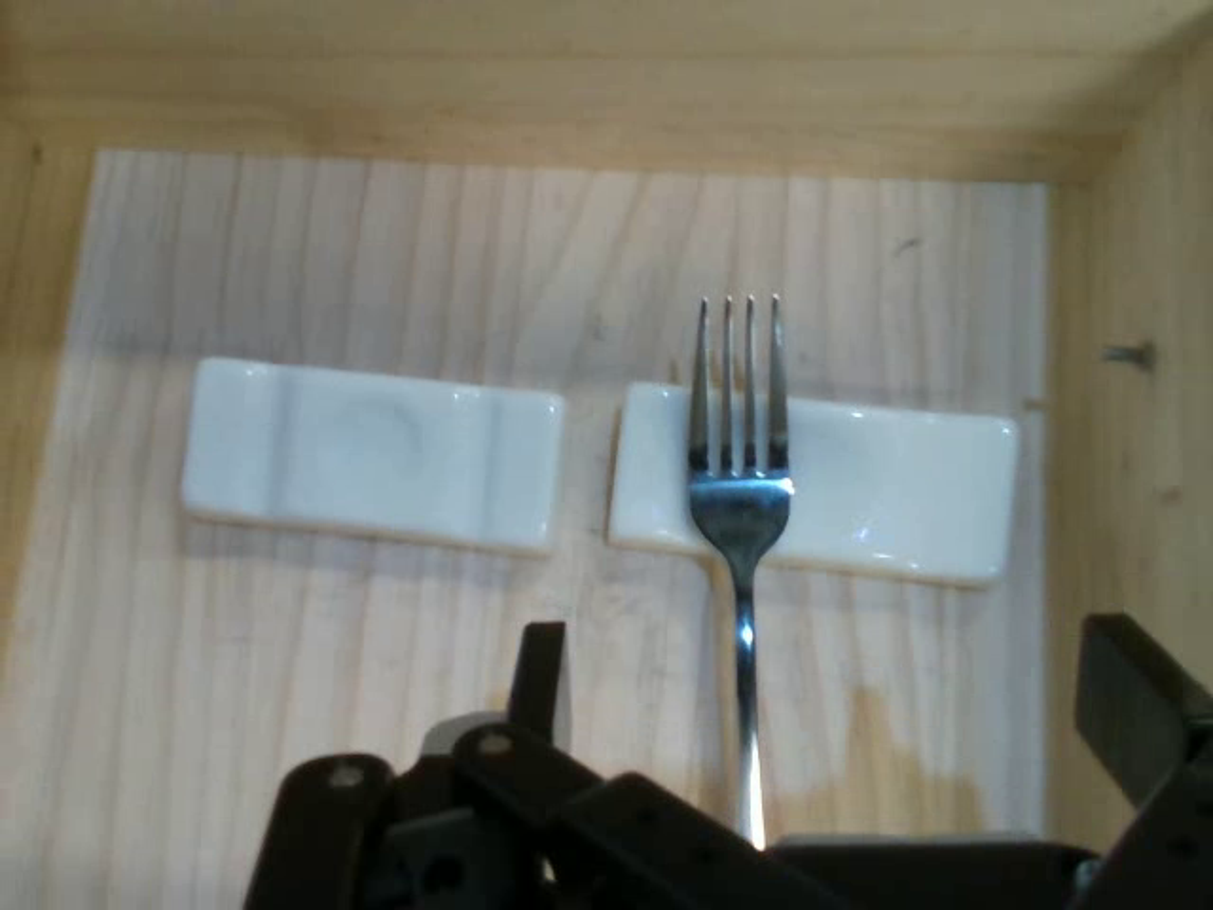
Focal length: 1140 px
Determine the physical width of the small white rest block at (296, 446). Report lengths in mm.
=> ~43mm
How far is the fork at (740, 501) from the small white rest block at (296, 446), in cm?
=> ~12.2cm
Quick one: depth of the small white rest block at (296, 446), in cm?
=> ~31.5cm
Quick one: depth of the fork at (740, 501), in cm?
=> ~29.6cm
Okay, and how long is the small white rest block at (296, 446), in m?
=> ~0.102m
